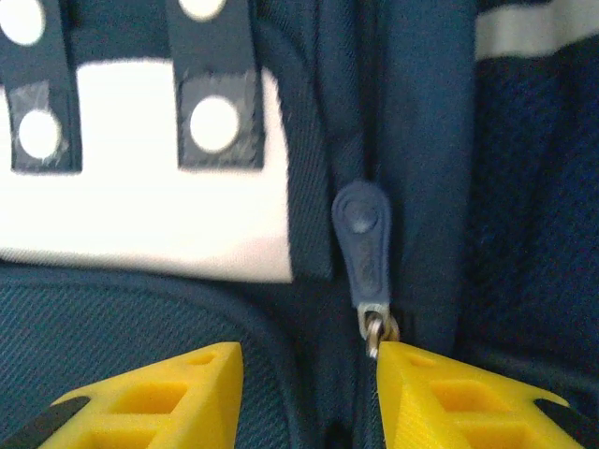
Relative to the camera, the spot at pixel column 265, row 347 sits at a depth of 9.6 cm.
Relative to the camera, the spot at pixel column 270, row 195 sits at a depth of 9.4 cm.
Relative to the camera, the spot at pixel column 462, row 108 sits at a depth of 8.1 cm.
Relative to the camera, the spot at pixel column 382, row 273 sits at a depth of 8.8 cm.
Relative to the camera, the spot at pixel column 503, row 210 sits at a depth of 9.0 cm.
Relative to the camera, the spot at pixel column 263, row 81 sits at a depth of 9.0 cm.
